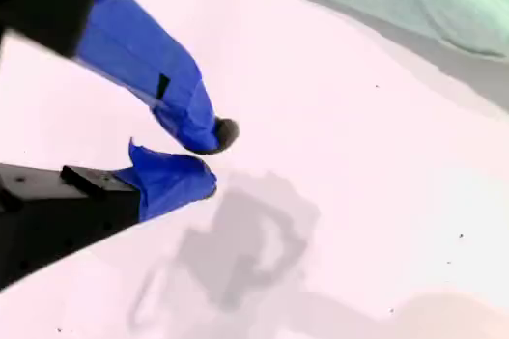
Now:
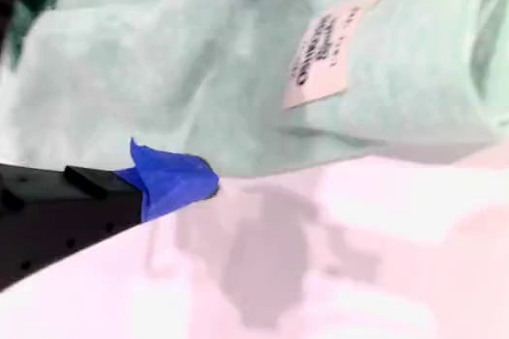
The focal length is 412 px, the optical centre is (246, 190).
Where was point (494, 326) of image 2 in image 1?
out of view
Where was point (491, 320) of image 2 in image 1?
out of view
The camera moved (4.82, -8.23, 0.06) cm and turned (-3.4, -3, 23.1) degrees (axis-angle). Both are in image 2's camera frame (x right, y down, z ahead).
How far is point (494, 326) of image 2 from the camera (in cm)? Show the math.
Match in image 1: out of view, so can't triangulate
Depth ≈ 9.7 cm
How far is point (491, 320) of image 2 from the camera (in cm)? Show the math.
Match in image 1: out of view, so can't triangulate
Depth ≈ 9.7 cm
